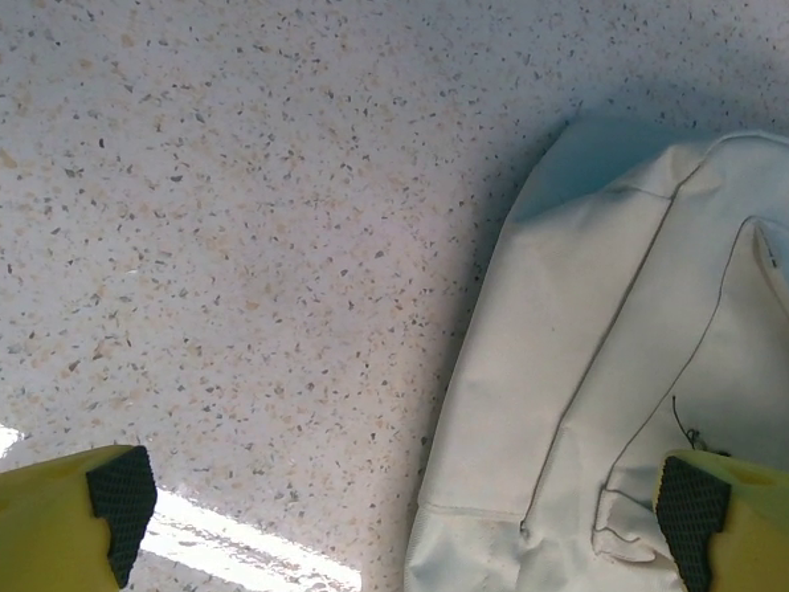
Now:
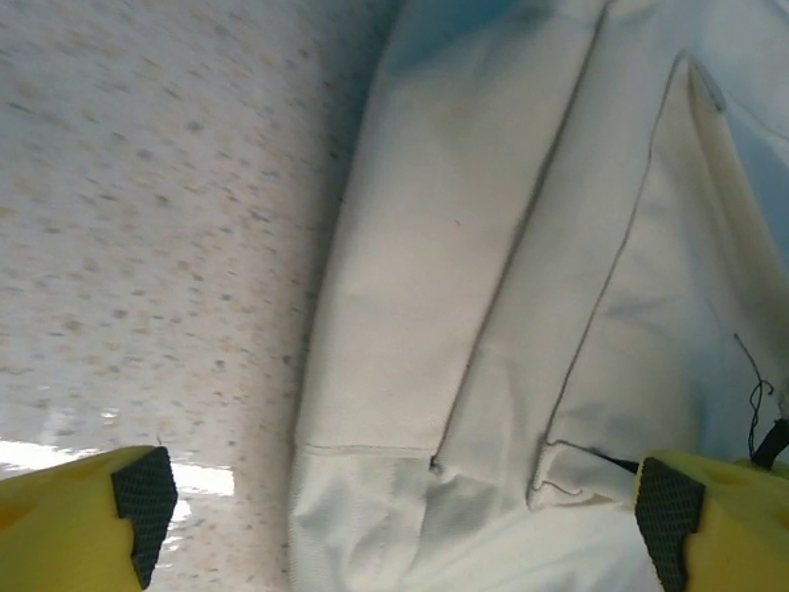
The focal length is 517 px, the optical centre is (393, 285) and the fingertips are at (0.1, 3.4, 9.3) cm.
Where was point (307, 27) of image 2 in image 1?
[467, 186]
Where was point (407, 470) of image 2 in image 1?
[503, 533]
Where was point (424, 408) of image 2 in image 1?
[518, 478]
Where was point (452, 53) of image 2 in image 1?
[563, 210]
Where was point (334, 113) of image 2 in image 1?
[480, 247]
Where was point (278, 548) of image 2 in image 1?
out of view
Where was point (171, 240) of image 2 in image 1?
[353, 334]
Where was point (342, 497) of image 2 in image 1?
[450, 553]
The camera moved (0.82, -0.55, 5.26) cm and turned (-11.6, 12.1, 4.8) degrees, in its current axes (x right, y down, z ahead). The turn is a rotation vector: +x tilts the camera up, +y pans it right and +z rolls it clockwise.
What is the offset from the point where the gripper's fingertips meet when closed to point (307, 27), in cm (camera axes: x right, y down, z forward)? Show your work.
Match in image 1: (467, 186)
Lens distortion: small
With the camera's turn undone = (467, 186) rotated by (11.6, -12.1, -4.8) degrees = (345, 71)
Parallax in y = 71 - 27 = 44 px
Pixels from centre = 71 - 285 = -214 px
Depth = (focal length * move down - pixels from centre * move ahead) / parallax = (517 * (-0.55) - (-214) * 5.26) / 44 = (-284.35 - (-1125.64)) / 44 = 841.29 / 44 = 19.1 cm
Right of the camera = (x - centre x) * depth / focal length = (307 - 393) * 19.1 / 517 = -3.2 cm
Down from the camera = (y - centre y) * depth / focal length = (27 - 285) * 19.1 / 517 = -9.5 cm
Offset = (right, down, depth) - fingertips = (-3.2, -9.5, 19.1) - (0.1, 3.4, 9.3) = (-3.3, -12.9, 9.8) cm
Between the fingers? no
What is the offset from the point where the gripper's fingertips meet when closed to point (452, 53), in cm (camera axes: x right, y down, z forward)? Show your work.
Match in image 1: (563, 210)
Lens distortion: small
With the camera's turn undone = (563, 210) rotated by (11.6, -12.1, -4.8) degrees = (443, 94)
Parallax in y = 94 - 53 = 41 px
Pixels from centre = 94 - 285 = -191 px
Depth = (focal length * move down - pixels from centre * move ahead) / parallax = (517 * (-0.55) - (-191) * 5.26) / 41 = (-284.35 - (-1004.66)) / 41 = 720.31 / 41 = 17.6 cm
Right of the camera = (x - centre x) * depth / focal length = (452 - 393) * 17.6 / 517 = 2.0 cm
Down from the camera = (y - centre y) * depth / focal length = (53 - 285) * 17.6 / 517 = -7.9 cm
Offset = (right, down, depth) - fingertips = (2.0, -7.9, 17.6) - (0.1, 3.4, 9.3) = (1.9, -11.3, 8.3) cm
Between the fingers? no
